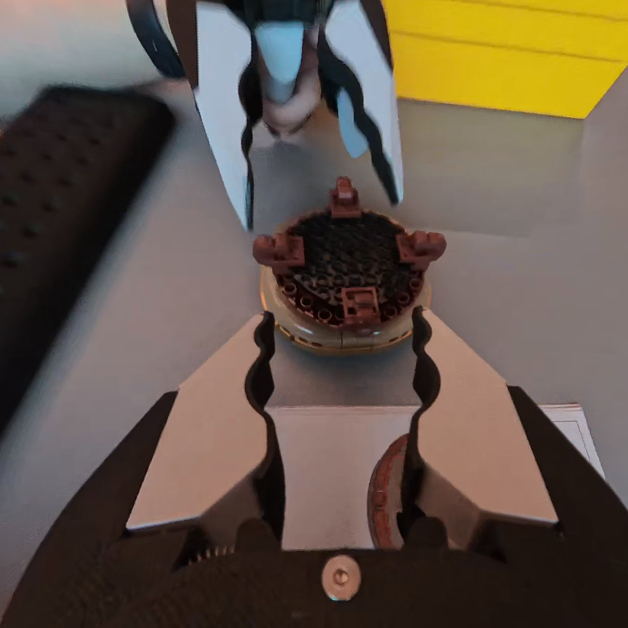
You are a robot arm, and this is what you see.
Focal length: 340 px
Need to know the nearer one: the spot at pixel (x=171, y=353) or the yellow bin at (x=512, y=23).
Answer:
the spot at pixel (x=171, y=353)
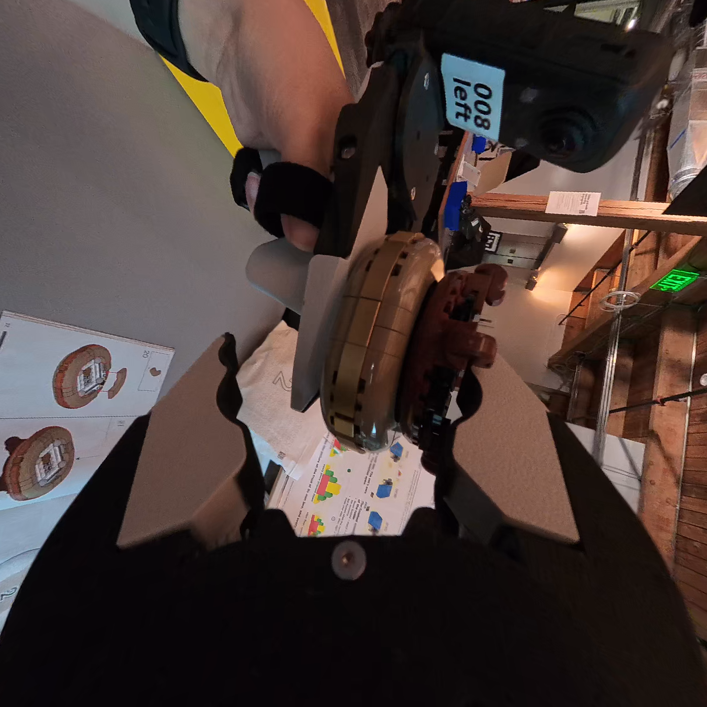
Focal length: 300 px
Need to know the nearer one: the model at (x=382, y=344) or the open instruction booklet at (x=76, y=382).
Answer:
the model
